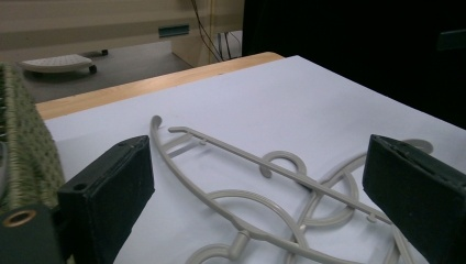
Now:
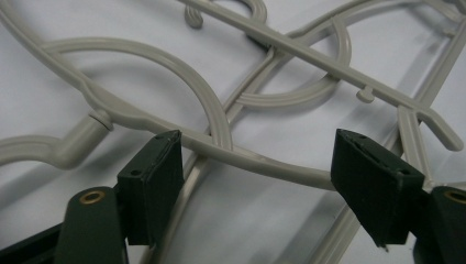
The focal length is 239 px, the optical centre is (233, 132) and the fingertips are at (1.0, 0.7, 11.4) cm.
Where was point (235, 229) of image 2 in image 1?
out of view
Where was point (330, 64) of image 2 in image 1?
[348, 200]
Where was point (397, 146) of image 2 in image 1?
[395, 251]
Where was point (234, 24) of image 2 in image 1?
[290, 177]
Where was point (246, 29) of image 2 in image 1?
[296, 179]
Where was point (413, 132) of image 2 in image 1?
[402, 241]
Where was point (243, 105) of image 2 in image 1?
[306, 225]
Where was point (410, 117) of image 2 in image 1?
[398, 231]
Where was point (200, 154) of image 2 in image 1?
[293, 253]
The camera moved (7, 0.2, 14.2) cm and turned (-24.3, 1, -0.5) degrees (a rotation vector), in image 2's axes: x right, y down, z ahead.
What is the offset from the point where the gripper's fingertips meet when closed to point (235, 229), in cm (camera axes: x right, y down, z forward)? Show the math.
Match in image 1: out of view, so can't triangulate
Depth by eye: about 12.0 cm
Right of the camera = (x - centre x) * depth / focal length = (235 - 233) * 12.0 / 239 = 0.1 cm
Down from the camera = (y - centre y) * depth / focal length = (229 - 132) * 12.0 / 239 = 4.9 cm
From the fingertips = (right, down, depth) - fingertips = (0.1, 4.9, 12.0) - (1.0, 0.7, 11.4) = (-0.9, 4.2, 0.6) cm
Between the fingers? no
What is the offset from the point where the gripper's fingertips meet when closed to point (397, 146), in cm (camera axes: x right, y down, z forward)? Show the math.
Match in image 1: (395, 251)
Lens distortion: small, but the parallax is too slight for a reliable depth
Depth by eye: about 13.7 cm
Right of the camera = (x - centre x) * depth / focal length = (397 - 233) * 13.7 / 239 = 9.4 cm
Down from the camera = (y - centre y) * depth / focal length = (146 - 132) * 13.7 / 239 = 0.8 cm
From the fingertips = (right, down, depth) - fingertips = (9.4, 0.8, 13.7) - (1.0, 0.7, 11.4) = (8.4, 0.1, 2.3) cm
Between the fingers? no
